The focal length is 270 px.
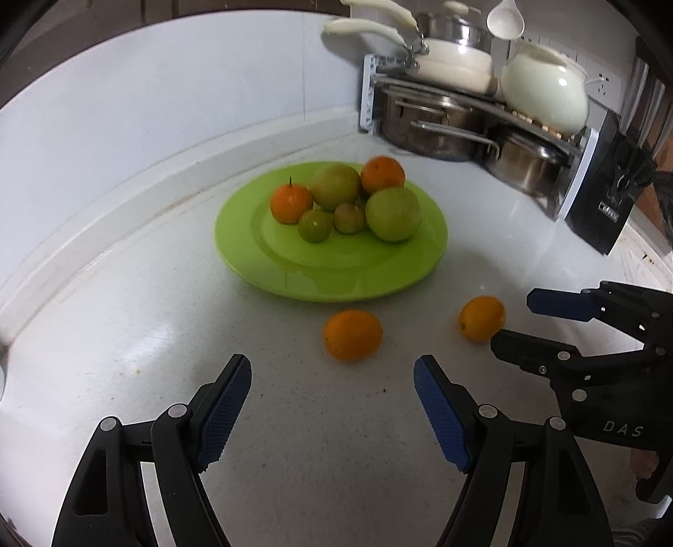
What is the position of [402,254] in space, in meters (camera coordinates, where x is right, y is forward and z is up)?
(0.055, 0.217, 0.016)

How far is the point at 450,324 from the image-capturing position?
18.3 cm

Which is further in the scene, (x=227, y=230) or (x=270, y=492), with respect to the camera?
(x=227, y=230)

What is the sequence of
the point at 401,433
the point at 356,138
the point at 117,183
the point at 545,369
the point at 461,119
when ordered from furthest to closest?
the point at 356,138
the point at 461,119
the point at 117,183
the point at 401,433
the point at 545,369

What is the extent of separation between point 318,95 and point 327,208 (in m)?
0.275

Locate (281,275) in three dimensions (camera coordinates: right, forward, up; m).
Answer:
(-0.040, 0.193, -0.001)

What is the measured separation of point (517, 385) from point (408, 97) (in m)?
0.407

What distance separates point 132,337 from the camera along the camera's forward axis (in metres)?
0.164

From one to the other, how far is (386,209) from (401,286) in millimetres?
66

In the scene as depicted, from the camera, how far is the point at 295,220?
24.0 cm

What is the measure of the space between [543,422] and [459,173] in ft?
1.226

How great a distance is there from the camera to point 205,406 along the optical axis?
7.1 cm

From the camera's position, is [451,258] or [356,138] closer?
[451,258]

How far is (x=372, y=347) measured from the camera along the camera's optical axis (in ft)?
0.501

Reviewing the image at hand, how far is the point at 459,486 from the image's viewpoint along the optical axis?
0.103 metres

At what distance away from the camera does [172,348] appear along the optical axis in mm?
161

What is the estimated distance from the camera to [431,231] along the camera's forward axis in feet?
0.762
